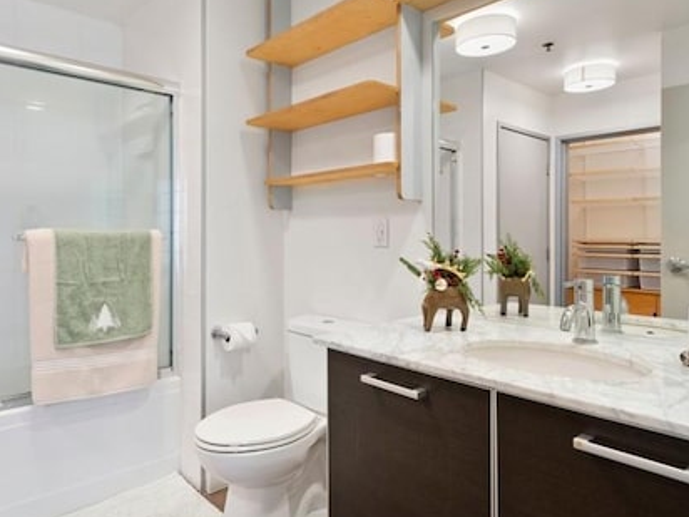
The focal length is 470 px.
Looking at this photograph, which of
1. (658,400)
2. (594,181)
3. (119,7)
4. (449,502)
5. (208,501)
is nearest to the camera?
(658,400)

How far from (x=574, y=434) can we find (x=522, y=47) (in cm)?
119

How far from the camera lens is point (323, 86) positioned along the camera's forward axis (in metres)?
2.14

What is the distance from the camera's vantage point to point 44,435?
68.2 inches

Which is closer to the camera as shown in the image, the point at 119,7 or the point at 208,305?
the point at 208,305

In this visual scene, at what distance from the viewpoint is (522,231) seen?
5.44ft

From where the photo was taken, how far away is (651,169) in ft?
4.58

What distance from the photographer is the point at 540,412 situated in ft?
3.25

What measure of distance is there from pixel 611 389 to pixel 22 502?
1.95m

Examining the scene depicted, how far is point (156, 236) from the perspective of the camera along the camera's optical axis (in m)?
1.99

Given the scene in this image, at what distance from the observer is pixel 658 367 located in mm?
1150

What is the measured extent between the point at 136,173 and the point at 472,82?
1.53 m

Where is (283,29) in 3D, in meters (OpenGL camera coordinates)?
(-0.31, 1.12, -2.21)

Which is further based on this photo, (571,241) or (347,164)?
(347,164)

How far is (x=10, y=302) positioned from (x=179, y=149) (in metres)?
1.05

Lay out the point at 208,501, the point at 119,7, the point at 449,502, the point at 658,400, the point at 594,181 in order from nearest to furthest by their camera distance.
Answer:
the point at 658,400, the point at 449,502, the point at 594,181, the point at 208,501, the point at 119,7

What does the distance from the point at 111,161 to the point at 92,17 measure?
1.11 metres

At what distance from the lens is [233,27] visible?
6.89ft

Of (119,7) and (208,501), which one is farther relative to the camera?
(119,7)

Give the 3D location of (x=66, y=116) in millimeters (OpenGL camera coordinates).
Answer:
(-1342, 684, -2081)

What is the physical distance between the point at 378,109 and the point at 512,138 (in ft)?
1.77

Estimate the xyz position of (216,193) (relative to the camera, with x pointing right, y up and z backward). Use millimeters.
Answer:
(-589, 299, -2068)

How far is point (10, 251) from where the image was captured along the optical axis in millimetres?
1993
